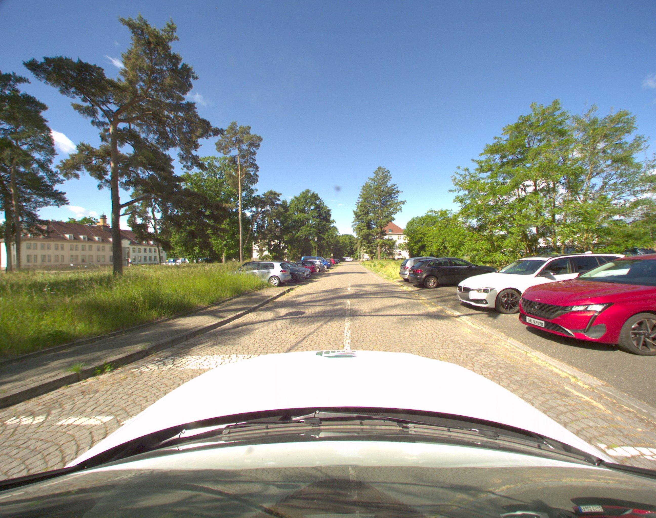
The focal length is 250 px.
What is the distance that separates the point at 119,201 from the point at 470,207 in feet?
71.4

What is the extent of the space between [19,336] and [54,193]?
169 feet

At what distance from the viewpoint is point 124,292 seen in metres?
6.52

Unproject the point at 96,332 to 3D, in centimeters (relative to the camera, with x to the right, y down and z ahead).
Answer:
(-476, 149, 495)

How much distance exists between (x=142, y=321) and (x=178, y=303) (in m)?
1.23

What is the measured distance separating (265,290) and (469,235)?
12.9 m

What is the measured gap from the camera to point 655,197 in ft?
45.4

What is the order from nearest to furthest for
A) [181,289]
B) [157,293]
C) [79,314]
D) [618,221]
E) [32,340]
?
[32,340] < [79,314] < [157,293] < [181,289] < [618,221]

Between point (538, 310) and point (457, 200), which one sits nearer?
point (538, 310)

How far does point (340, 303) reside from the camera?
8412 millimetres

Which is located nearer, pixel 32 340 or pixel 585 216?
pixel 32 340

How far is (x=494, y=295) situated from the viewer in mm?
6412

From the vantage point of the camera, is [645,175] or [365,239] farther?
[365,239]

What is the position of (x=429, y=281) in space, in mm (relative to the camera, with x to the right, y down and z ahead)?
(4621, 1112, 11762)

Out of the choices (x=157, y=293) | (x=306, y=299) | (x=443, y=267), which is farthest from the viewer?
(x=443, y=267)

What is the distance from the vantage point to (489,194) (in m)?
15.1

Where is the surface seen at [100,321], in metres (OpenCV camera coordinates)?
(-4.97, 1.35, 5.24)

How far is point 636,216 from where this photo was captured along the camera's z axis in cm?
1557

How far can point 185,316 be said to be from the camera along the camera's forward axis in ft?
22.4

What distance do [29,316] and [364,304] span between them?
7510 millimetres

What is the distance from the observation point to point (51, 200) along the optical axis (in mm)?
38851

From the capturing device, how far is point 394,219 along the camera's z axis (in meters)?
73.8

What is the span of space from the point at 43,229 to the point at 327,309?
55.6 meters
